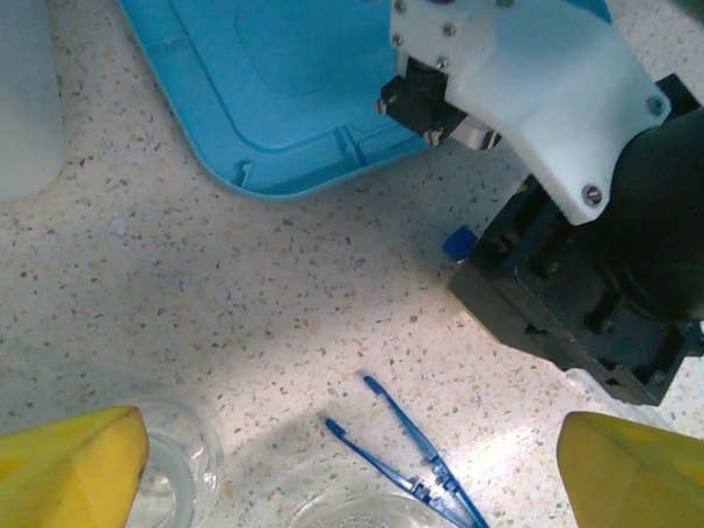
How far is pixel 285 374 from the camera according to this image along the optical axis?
0.20 m

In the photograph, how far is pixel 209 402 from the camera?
18.6 centimetres

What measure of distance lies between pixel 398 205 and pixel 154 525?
172 mm

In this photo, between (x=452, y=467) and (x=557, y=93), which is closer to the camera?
(x=557, y=93)

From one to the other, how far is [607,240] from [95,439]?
130 millimetres

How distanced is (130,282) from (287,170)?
84 mm

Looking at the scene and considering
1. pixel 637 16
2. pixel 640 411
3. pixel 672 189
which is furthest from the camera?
pixel 637 16

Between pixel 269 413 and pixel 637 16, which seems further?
pixel 637 16

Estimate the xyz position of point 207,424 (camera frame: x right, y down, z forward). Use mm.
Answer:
(-60, 66, 184)

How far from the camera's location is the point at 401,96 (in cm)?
14.5

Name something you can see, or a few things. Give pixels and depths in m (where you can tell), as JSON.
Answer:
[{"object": "tweezers", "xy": [438, 465], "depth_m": 0.203}, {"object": "small beaker", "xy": [172, 467]}]

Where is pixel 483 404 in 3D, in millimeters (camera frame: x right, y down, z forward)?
(62, 67, 215)

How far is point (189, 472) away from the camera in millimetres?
112

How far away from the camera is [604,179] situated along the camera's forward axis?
0.396 feet

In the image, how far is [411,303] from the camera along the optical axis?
8.49 inches

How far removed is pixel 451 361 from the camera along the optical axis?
215 mm

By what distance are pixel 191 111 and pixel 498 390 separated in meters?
0.19

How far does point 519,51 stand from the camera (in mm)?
120
